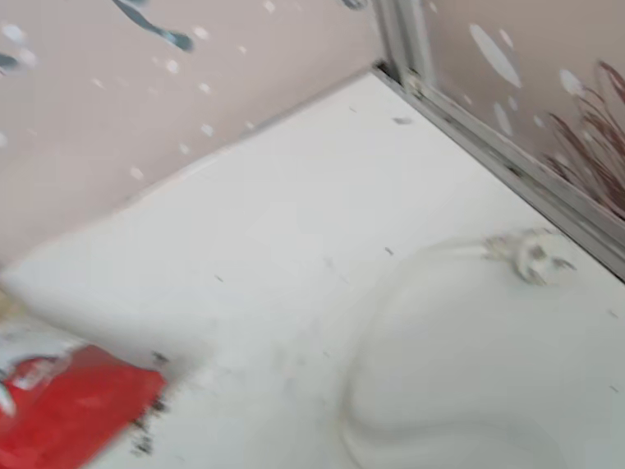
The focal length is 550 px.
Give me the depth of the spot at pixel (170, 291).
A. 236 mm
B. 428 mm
B.
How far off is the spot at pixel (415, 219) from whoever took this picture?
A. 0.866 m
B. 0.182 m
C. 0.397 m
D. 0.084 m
C.
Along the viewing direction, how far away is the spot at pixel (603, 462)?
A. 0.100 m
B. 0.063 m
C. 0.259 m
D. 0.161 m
C.
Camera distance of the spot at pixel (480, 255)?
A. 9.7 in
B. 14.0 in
B.
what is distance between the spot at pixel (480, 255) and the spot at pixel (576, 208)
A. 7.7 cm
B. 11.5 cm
B.
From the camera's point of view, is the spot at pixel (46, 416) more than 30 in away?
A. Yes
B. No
B.
